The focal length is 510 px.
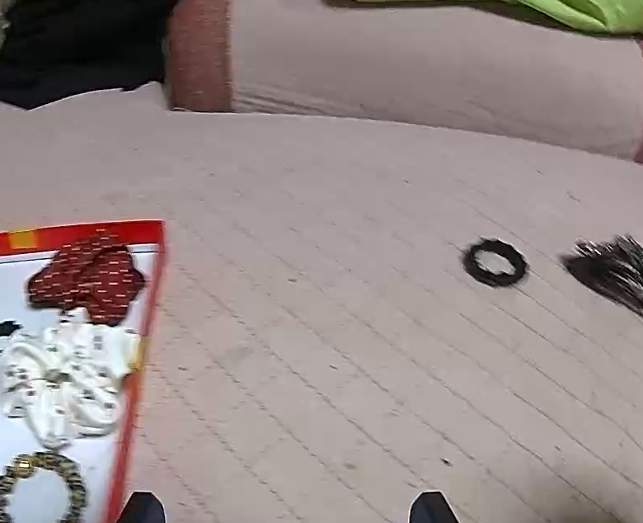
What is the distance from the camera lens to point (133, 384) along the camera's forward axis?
0.852 feet

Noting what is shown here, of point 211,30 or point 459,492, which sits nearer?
point 459,492

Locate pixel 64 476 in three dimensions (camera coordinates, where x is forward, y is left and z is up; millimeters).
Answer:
(224, 136, -108)

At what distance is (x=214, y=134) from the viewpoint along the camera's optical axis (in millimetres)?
593

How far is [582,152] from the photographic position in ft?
2.213

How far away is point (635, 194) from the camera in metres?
0.587

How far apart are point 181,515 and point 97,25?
69.3 centimetres

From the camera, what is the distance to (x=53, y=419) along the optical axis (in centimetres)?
23.3

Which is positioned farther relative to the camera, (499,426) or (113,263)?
(113,263)

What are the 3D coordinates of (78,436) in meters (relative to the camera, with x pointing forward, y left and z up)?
(0.248, 0.137, -0.093)

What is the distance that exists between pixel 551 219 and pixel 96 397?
458 millimetres

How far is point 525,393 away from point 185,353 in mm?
229

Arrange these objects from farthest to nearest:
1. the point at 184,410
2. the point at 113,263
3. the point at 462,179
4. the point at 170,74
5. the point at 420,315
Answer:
the point at 170,74, the point at 462,179, the point at 420,315, the point at 113,263, the point at 184,410

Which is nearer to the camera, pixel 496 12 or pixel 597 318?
pixel 597 318

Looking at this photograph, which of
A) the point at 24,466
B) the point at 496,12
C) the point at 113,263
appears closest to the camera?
the point at 24,466

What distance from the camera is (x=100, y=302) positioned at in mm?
304

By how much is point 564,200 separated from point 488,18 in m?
0.297

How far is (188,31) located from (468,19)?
0.383 metres

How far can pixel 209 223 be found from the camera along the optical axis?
1.440ft

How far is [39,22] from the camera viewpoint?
652mm

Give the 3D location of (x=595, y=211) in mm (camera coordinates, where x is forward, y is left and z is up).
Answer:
(524, -313, 71)

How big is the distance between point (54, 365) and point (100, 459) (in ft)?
0.199

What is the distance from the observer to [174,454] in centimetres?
25.7
